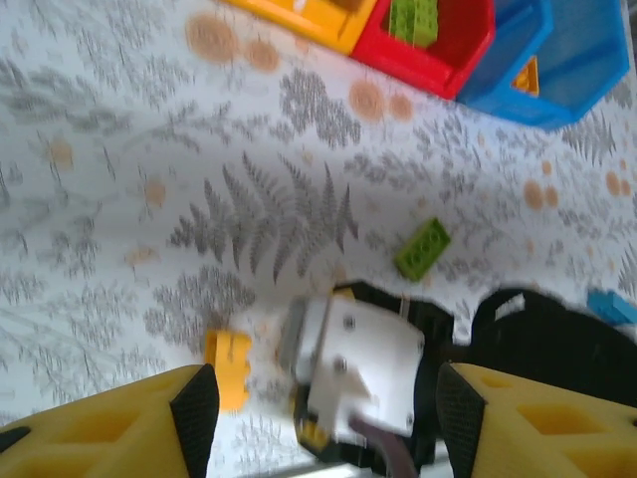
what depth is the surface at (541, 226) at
Approx. 482 mm
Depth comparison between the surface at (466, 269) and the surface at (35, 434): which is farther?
The surface at (466, 269)
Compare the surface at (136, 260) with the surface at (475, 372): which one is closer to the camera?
The surface at (475, 372)
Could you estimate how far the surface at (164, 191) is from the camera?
Approx. 265 mm
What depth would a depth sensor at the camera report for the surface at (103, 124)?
Approx. 251 mm
